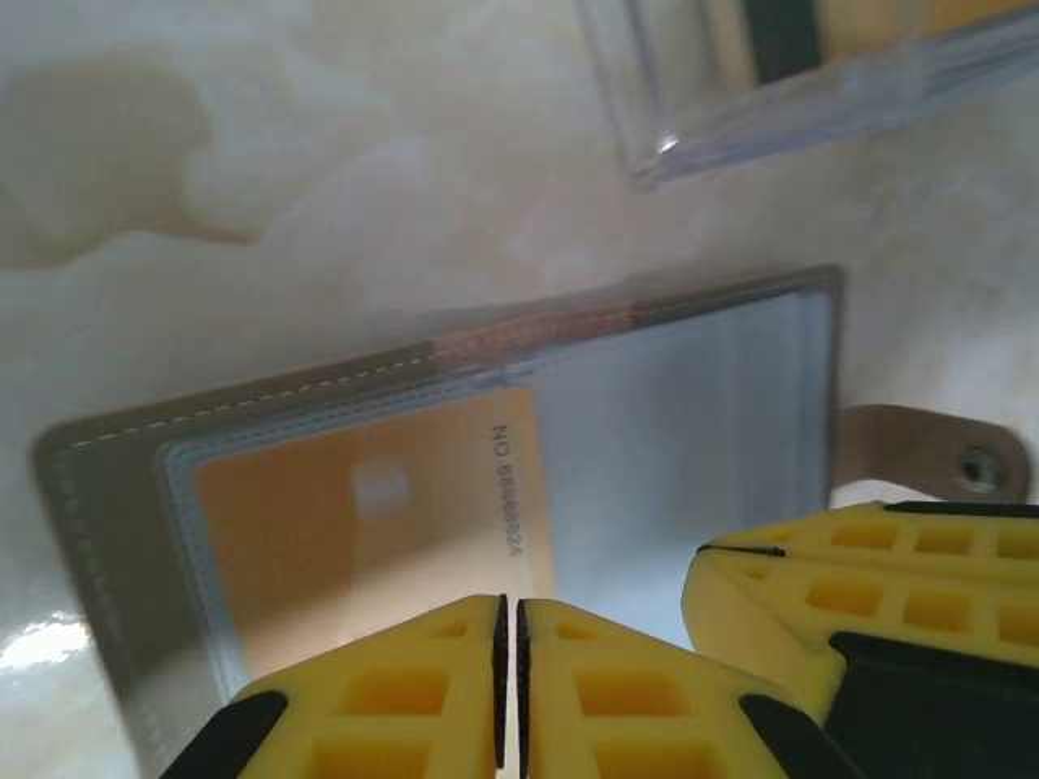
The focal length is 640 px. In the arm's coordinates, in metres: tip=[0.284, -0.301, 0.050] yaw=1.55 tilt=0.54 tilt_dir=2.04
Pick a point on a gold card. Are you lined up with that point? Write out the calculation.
Gold card: pixel (348, 531)
Going straight down, the gripper lands at: (431, 540)
Offset right in the picture ≈ -0.015 m
Offset up in the picture ≈ 0.005 m
Picture right, in the arm's axes = (cos(yaw), sin(yaw)) = (cos(1.55), sin(1.55)) = (0.021, 1.000)
Picture up, in the arm's axes = (-sin(yaw), cos(yaw)) = (-1.000, 0.021)
Move = offset right × picture right + offset up × picture up = -0.015 × (0.021, 1.000) + 0.005 × (-1.000, 0.021) = (-0.005, -0.015) m
Target = tip + move = (0.284, -0.301) + (-0.005, -0.015) = (0.279, -0.316) m
Distance to move = √((-0.005)² + (-0.015)²) = 0.016 m
Lined up (within 0.02 m)? 0.016 < 0.02, so yes
